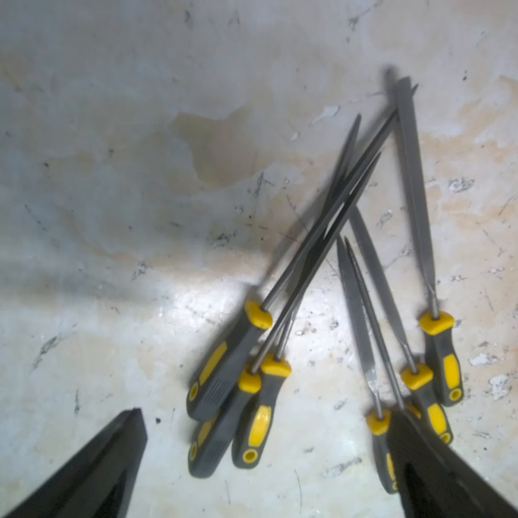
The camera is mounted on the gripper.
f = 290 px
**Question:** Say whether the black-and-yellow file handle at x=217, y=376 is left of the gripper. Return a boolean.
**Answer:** True

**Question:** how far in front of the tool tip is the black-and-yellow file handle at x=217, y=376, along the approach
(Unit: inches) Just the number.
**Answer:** 1.4

